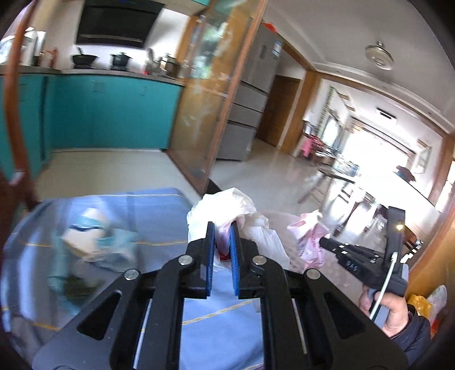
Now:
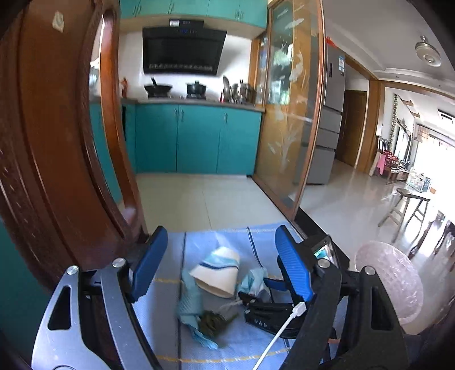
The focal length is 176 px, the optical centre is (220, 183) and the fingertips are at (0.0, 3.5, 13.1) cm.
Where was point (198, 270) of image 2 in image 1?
[67, 232]
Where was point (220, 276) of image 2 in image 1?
[84, 238]
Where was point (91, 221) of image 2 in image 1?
out of view
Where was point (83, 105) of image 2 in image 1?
out of view
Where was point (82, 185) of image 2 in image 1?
out of view
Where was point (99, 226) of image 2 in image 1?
out of view
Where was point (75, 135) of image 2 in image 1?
out of view
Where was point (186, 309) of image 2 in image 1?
[52, 271]
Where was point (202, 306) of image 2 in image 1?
[69, 269]
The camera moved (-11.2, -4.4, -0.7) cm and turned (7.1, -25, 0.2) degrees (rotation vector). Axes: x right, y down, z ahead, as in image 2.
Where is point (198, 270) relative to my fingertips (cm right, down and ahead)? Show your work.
Match in image 1: (67, 232)
Lens distortion: too large to triangulate
Depth by eye ≈ 29.2 cm
Right of the camera ≈ -3.9 cm
Down from the camera ≈ 15.9 cm
From the fingertips = (right, down, depth) - fingertips = (-3.9, 15.9, 29.2) - (0.0, 3.5, 13.1) = (-3.9, 12.4, 16.1) cm
Between the fingers? no
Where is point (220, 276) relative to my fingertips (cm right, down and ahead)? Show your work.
Match in image 1: (84, 238)
Lens distortion: too large to triangulate
Depth by eye ≈ 27.5 cm
Right of the camera ≈ 0.1 cm
Down from the camera ≈ 16.3 cm
From the fingertips = (right, down, depth) - fingertips = (0.1, 16.3, 27.5) - (0.0, 3.5, 13.1) = (0.1, 12.8, 14.4) cm
Between the fingers? no
